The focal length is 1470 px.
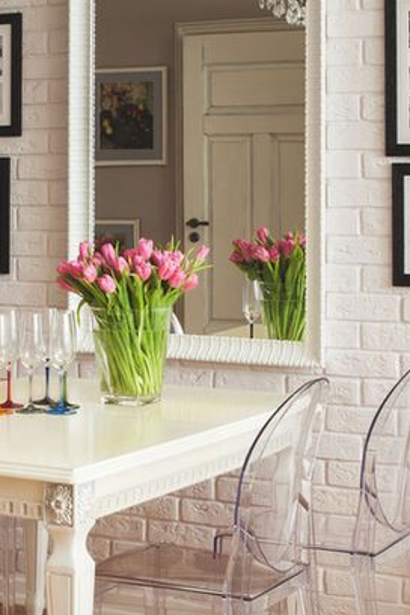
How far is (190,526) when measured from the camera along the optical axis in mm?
4481

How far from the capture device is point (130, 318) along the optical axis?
3.81 metres

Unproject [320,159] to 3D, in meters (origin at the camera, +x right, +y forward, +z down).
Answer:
(0.32, 4.14, -0.42)

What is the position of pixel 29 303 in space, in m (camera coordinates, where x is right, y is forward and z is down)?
(-0.56, 4.68, -0.01)

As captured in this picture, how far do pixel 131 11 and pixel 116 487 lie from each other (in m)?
1.78

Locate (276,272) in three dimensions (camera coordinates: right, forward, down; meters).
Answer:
(0.21, 4.25, -0.10)

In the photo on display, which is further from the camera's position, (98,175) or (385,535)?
(98,175)

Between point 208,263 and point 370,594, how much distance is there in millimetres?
1172

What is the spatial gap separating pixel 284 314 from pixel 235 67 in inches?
28.7

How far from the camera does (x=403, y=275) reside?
13.4 feet

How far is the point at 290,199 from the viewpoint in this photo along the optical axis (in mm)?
4210

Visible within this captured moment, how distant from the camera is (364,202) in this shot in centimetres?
413

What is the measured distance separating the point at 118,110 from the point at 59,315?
99 cm

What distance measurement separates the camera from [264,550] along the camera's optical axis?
10.6 ft

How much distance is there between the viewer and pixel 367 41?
13.5 feet

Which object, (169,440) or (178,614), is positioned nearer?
(169,440)

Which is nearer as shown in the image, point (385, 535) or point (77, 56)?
point (385, 535)

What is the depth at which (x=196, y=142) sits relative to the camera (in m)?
4.33

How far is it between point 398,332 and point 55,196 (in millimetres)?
1193

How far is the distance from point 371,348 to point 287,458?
39.5 inches

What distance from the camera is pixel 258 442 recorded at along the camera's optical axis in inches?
121
